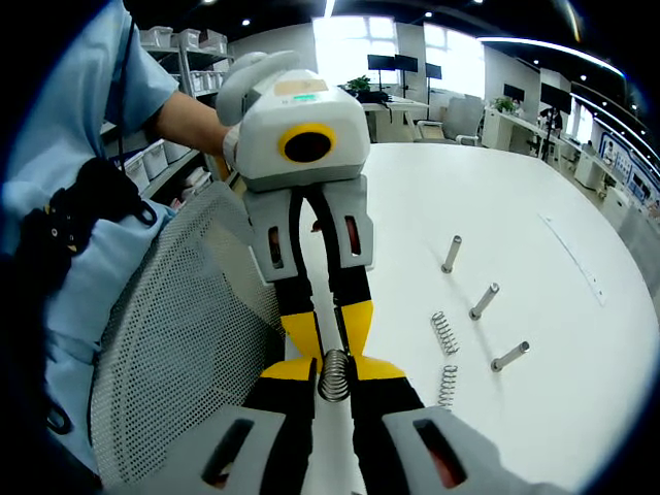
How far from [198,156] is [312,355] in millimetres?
2373

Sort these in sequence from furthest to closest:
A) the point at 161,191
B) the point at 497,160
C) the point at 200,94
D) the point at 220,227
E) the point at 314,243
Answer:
the point at 200,94 > the point at 161,191 > the point at 497,160 > the point at 314,243 > the point at 220,227

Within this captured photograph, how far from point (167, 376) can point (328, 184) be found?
0.215 m

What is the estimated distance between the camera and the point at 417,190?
43.6 centimetres

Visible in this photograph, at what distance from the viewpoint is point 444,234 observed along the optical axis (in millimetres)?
332

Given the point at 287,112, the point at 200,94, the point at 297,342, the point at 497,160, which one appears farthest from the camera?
the point at 200,94

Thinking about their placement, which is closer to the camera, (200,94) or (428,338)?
(428,338)

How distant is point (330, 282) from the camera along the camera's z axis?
14.3cm

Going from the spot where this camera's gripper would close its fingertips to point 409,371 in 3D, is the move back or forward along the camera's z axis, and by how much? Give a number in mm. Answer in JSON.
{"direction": "forward", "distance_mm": 68}

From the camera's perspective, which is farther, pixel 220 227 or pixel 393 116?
pixel 393 116

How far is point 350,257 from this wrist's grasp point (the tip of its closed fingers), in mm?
61

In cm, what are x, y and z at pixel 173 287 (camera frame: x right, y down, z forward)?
(-16.6, 3.4, 17.8)

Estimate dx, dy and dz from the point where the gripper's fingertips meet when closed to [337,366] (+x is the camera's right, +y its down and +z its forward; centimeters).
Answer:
(-0.2, 0.1, -1.6)

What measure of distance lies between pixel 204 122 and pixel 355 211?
7.99 inches

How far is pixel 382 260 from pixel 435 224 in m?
0.135

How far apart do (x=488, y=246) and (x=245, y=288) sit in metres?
0.388

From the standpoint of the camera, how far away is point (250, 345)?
240mm

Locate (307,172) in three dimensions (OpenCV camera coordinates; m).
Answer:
(-0.015, -0.047, 0.119)

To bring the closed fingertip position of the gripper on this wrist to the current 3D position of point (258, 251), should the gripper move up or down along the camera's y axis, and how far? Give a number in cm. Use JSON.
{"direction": "up", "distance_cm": 6.4}

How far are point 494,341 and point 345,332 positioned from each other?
20.7cm

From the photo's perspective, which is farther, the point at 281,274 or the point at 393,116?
the point at 393,116

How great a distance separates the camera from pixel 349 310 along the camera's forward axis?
130 mm

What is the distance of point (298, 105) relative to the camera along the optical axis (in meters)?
0.076

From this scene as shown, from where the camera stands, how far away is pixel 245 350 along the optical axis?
232 millimetres

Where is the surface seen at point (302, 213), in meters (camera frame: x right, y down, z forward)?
(-0.060, -0.077, 0.408)

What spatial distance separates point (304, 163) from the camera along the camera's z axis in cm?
10.8

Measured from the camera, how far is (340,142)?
0.317ft
